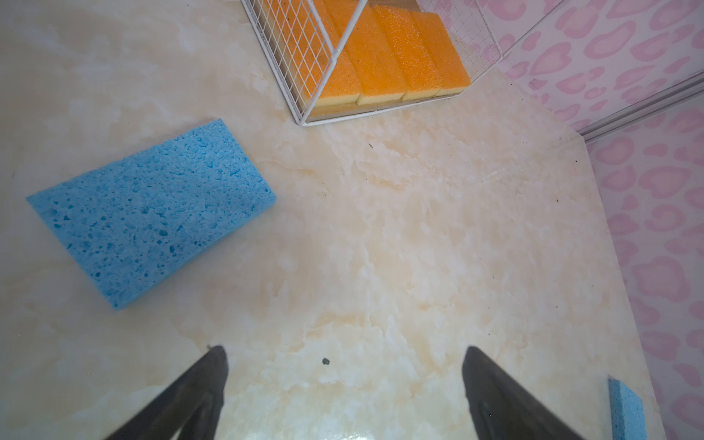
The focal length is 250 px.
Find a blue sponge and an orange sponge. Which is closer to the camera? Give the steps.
Blue sponge: at (133, 217), depth ≈ 15.7 cm
Orange sponge: at (431, 28), depth ≈ 36.0 cm
Depths: 15.7 < 36.0
Closer to the camera: blue sponge
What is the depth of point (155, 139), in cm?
18.8
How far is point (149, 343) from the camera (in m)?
0.157
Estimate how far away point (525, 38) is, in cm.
48.5
